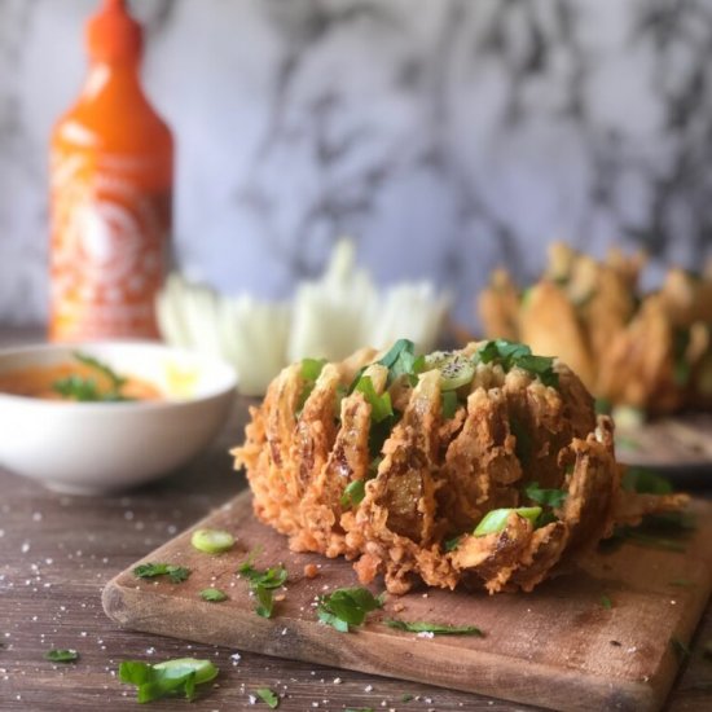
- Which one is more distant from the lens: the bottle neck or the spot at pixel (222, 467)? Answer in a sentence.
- Between the bottle neck and the spot at pixel (222, 467), the greater distance from the camera belongs to the bottle neck.
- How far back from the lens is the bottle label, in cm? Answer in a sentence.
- From the viewpoint of this photo, the bottle label is 92.5cm away.
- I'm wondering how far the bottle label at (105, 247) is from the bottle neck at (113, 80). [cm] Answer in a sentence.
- Taking depth into account, the bottle neck at (113, 80) and the bottle label at (105, 247) are 9.0cm apart.
